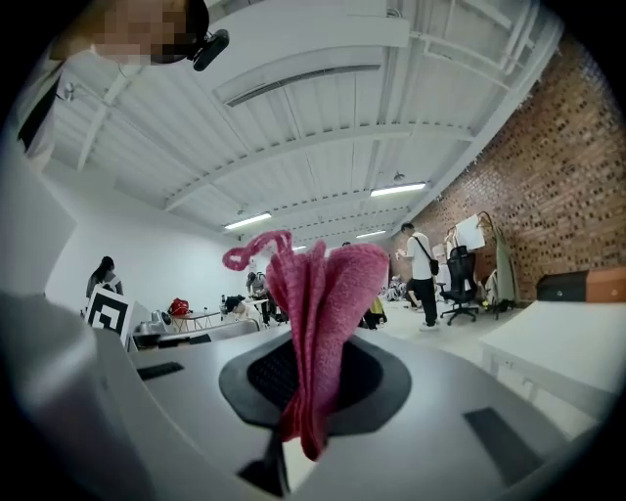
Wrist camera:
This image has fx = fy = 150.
shallower of the spot at pixel (x=200, y=153) and the spot at pixel (x=185, y=183): The spot at pixel (x=200, y=153)
shallower of the spot at pixel (x=310, y=219) and the spot at pixel (x=303, y=126): The spot at pixel (x=303, y=126)
shallower of the spot at pixel (x=420, y=322) and the spot at pixel (x=426, y=319): The spot at pixel (x=426, y=319)
range to the spot at pixel (x=222, y=271): 3.7 m
est. distance the spot at pixel (x=303, y=126) to the spot at pixel (x=420, y=322): 3.6 m
the spot at pixel (x=200, y=153)–the spot at pixel (x=426, y=319) distance: 4.1 m
the spot at pixel (x=310, y=219) to the spot at pixel (x=185, y=183) dist: 3.4 m
